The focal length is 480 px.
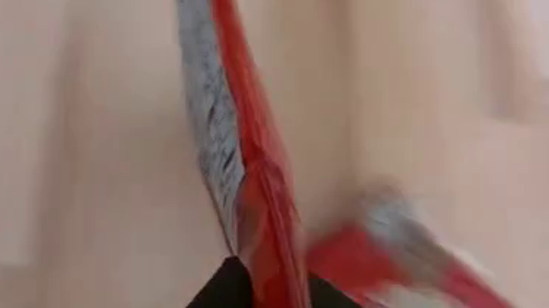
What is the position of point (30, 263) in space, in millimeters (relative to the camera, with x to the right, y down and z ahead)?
(-100, 45, 182)

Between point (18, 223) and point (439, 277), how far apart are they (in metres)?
0.176

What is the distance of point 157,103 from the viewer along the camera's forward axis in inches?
8.61

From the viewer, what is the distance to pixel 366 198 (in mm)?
220

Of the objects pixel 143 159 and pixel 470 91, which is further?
pixel 470 91

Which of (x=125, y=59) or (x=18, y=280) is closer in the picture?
(x=18, y=280)

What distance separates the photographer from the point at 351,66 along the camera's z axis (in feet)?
0.806

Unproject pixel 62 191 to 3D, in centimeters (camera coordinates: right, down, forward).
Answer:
(-9.1, 1.6, 19.5)

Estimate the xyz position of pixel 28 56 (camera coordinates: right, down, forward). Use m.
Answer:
(-0.116, -0.046, 0.216)

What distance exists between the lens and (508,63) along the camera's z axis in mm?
264

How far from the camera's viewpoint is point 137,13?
235 mm

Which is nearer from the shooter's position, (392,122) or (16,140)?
(16,140)

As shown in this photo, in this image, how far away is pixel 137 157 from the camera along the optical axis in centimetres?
20.7

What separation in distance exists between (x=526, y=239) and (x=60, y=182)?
21.1cm

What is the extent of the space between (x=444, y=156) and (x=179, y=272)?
136 mm

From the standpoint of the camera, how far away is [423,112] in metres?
0.244

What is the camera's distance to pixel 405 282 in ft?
0.633

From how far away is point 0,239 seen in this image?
0.183 meters

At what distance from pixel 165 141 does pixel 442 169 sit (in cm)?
13.1

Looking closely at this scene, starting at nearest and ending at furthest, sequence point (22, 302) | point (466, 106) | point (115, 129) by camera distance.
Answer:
1. point (22, 302)
2. point (115, 129)
3. point (466, 106)

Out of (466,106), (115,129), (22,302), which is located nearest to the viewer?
(22,302)

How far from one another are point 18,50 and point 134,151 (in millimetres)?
76

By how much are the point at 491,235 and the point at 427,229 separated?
32 millimetres
